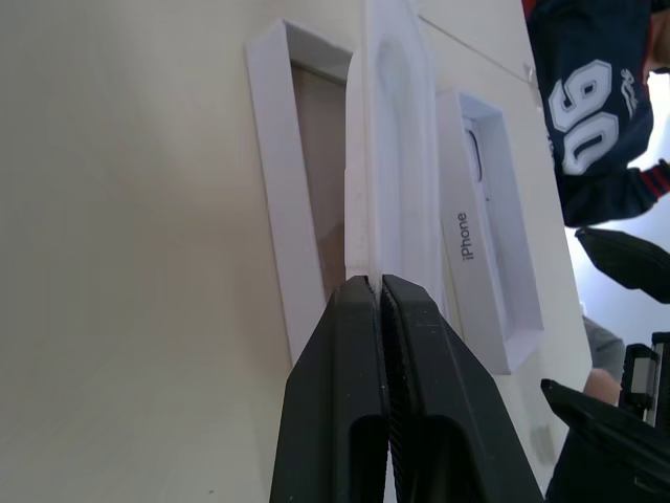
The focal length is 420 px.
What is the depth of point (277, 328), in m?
0.162
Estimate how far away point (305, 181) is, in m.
0.153
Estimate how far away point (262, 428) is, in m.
0.150
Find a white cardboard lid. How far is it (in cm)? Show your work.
Position in the image: (462, 239)
Endpoints: (460, 92), (507, 375)
Span in the image = √((507 - 460)² + (375 - 92)²) = 287 px
Real span ≈ 19.3 cm
Distance = focal length × real span / span in the image = 420 × 19.3 / 287 = 28.2 cm
